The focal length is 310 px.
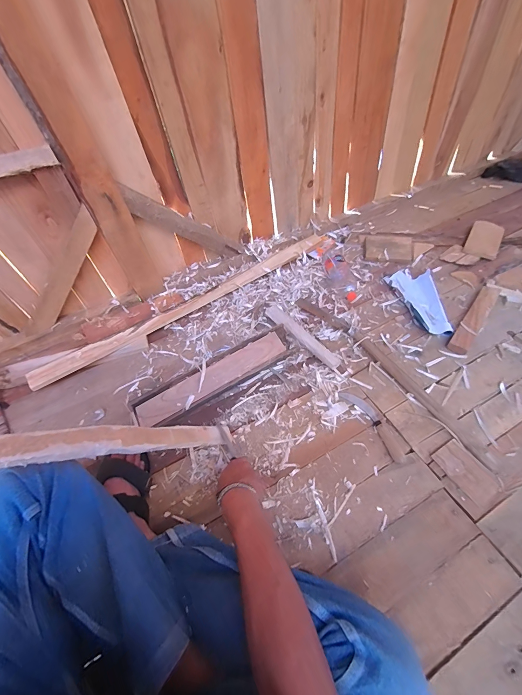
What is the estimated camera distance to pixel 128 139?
27.90 inches

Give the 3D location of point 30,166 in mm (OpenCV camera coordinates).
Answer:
(-467, -368, 629)

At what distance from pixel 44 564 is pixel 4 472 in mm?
134

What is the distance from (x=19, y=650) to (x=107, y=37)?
39.46 inches

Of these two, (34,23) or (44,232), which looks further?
(44,232)

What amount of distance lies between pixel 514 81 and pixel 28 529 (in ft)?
6.560

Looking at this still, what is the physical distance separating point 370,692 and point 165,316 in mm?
813

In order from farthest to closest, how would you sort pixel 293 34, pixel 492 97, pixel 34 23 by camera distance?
pixel 492 97
pixel 293 34
pixel 34 23

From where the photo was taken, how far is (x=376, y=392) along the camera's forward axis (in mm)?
766

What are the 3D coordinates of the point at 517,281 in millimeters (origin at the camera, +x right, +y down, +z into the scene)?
(786, -202, 949)

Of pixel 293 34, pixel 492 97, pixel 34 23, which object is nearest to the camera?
pixel 34 23

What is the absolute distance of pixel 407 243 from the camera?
3.502ft

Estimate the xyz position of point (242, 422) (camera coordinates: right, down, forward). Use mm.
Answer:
(-43, 178, 733)

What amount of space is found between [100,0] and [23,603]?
0.979 m

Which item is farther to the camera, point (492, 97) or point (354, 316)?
point (492, 97)

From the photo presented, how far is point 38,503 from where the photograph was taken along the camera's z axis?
41.7 centimetres

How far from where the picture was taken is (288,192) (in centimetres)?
103.0

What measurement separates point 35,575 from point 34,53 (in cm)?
83.5

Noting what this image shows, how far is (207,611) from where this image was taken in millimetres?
430

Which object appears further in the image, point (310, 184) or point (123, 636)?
point (310, 184)

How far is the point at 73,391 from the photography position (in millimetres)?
813

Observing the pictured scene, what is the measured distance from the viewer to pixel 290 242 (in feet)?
3.607

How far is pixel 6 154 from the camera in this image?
2.001 feet
